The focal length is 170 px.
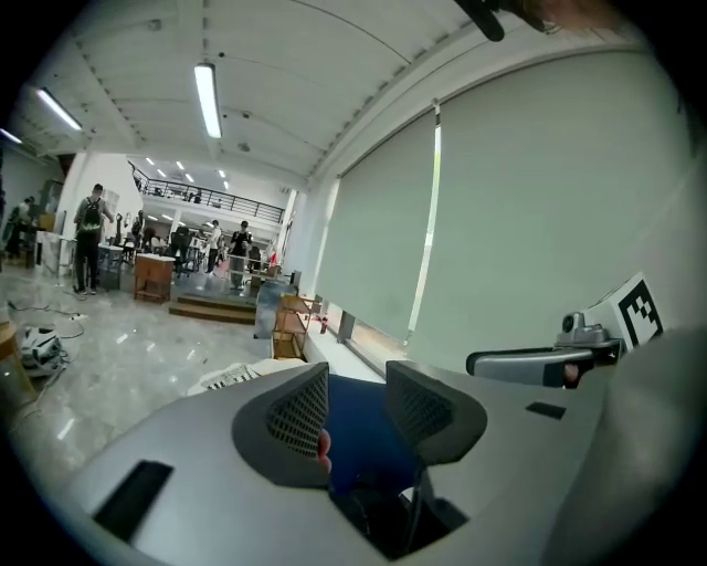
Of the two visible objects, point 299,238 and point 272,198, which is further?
point 272,198

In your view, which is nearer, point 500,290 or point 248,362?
point 500,290

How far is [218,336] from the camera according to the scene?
5.559ft

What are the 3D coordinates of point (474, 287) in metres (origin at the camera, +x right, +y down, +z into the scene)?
(0.525, 0.024, 0.644)

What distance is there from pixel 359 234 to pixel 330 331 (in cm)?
111.1

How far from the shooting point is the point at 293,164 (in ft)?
8.492

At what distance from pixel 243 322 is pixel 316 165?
115.73 inches

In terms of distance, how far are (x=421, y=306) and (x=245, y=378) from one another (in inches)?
49.86

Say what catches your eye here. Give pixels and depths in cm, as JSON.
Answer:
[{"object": "bag", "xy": [359, 437], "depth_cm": 32.7}]

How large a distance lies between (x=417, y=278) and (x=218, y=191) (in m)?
6.765

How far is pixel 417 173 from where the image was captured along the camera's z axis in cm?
102.1

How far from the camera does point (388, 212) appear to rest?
122.8 centimetres

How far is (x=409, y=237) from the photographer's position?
1.015 meters

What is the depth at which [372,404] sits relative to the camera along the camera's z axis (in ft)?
1.161

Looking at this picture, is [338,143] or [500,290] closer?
[500,290]

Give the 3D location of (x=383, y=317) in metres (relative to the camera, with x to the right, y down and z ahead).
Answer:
(0.190, 0.235, 1.082)

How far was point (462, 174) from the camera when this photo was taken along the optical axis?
0.730 meters

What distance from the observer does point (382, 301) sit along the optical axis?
1.122 m
